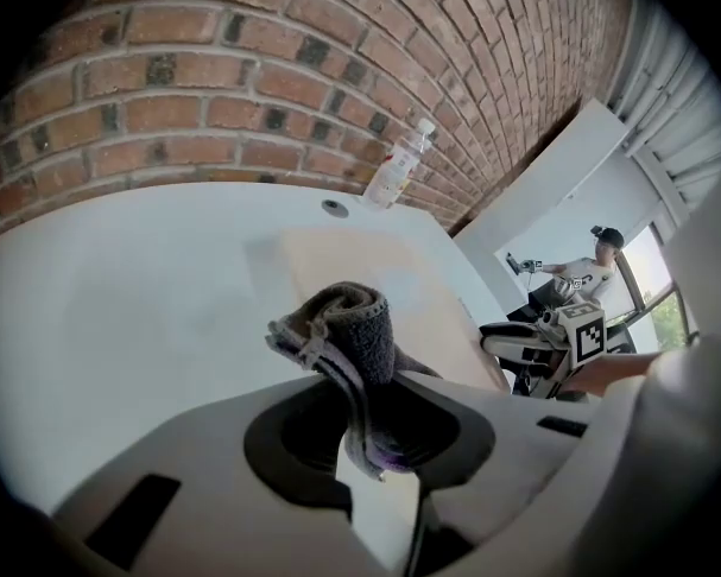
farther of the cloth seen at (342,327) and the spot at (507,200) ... The spot at (507,200).
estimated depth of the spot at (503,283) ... 91.4 cm.
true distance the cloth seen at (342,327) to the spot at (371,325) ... 1.3 cm.
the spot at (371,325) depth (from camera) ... 8.3 cm.
